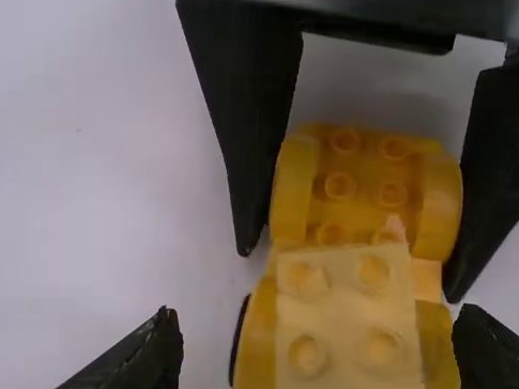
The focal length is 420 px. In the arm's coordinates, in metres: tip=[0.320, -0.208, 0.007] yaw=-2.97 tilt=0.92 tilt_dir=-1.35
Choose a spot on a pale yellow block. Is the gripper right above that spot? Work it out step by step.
Pale yellow block: pixel (347, 347)
Going straight down, the gripper lands at: (309, 331)
Error right in the image ≈ 0.009 m
Error up in the image ≈ -0.004 m
Image right, in the arm's axes = (cos(yaw), sin(yaw)) = (cos(-2.97), sin(-2.97)) = (-0.985, -0.171)
Image up, in the arm's axes = (-sin(yaw), cos(yaw)) = (0.171, -0.985)
Move = error right × image right + error up × image up = 0.009 × (-0.985, -0.171) + (-0.004) × (0.171, -0.985) = (-0.010, 0.002) m
Target = tip + move = (0.320, -0.208) + (-0.010, 0.002) = (0.310, -0.206) m
Distance to move = √((-0.010)² + 0.002²) = 0.010 m
Lined up (within 0.02 m)? 0.010 < 0.02, so yes
